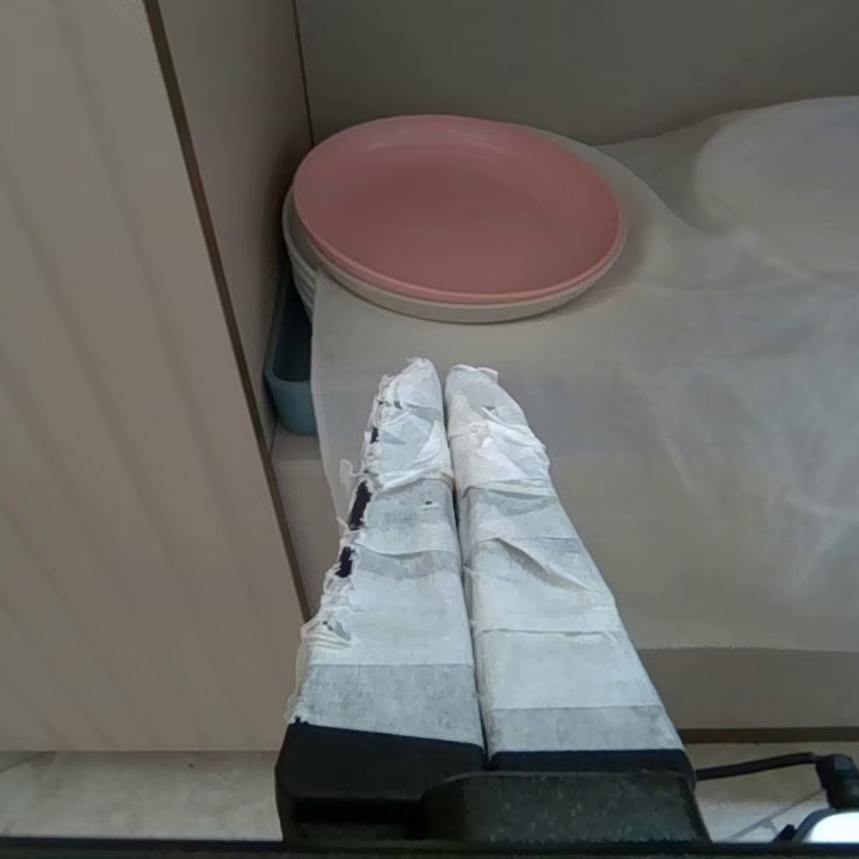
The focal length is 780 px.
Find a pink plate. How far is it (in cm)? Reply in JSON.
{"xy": [452, 206], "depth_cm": 48.9}
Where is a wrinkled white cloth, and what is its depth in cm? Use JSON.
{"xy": [829, 395], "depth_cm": 40.6}
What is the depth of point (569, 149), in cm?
54.6
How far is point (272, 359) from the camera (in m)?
0.41
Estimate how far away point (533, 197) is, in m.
0.50
